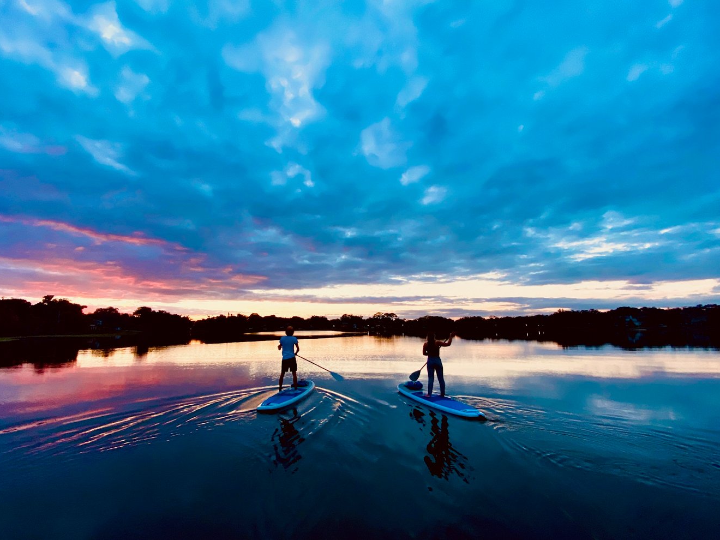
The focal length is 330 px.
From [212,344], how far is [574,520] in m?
63.3

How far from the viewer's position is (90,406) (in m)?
14.4

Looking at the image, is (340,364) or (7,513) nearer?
(7,513)

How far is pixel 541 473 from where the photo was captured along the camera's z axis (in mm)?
8040

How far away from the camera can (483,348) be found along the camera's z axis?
52833mm

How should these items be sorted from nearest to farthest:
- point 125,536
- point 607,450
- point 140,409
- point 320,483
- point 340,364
point 125,536 → point 320,483 → point 607,450 → point 140,409 → point 340,364

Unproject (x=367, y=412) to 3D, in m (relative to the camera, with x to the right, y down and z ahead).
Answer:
(0.31, 6.12, 13.94)

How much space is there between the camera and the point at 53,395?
16.7 m

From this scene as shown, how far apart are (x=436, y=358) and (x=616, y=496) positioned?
339 inches

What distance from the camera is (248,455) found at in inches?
360

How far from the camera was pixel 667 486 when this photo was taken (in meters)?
7.38

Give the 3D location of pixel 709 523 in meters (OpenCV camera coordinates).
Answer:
(6.47, 4.71, 6.10)

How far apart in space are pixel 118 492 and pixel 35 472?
111 inches

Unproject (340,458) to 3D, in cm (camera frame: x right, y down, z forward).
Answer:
(-55, 522, 900)

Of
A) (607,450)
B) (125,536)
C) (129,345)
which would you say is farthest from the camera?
(129,345)

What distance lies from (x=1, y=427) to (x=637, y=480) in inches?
767

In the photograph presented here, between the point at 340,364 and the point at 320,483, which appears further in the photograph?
the point at 340,364

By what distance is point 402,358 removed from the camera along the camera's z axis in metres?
38.6

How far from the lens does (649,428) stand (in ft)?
37.9

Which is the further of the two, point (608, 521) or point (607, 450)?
point (607, 450)

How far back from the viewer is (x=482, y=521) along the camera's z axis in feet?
20.0

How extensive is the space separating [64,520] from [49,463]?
3.32 m

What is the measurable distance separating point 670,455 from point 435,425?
659cm
